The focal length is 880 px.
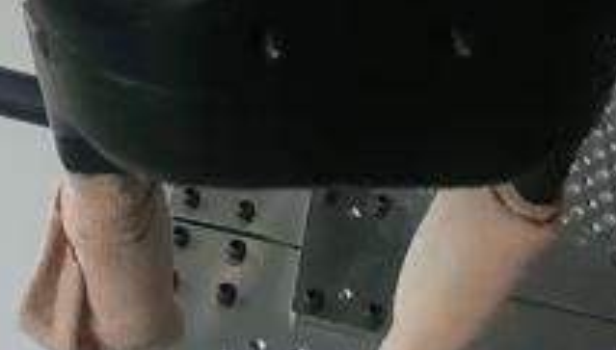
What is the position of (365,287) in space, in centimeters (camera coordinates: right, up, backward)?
(2.9, -5.7, -44.6)

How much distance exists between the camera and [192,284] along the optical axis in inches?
16.83

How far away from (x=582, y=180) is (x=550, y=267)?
0.279 ft

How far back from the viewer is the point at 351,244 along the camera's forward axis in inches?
18.33

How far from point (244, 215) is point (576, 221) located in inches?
7.85

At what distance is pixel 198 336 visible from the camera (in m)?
0.41

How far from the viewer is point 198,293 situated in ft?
1.39

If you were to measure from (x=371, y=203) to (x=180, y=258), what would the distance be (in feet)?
0.38

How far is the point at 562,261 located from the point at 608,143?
126 millimetres

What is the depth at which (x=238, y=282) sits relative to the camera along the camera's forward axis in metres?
0.43

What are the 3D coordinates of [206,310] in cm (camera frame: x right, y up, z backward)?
(-4.9, -6.5, -41.8)

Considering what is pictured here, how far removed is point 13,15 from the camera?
5.317 ft

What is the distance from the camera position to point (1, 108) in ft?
1.79

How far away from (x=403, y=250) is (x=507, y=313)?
6.3 centimetres

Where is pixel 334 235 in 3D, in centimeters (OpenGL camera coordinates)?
(1.4, -3.2, -46.7)

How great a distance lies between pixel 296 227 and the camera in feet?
1.54

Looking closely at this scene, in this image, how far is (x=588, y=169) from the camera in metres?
0.56
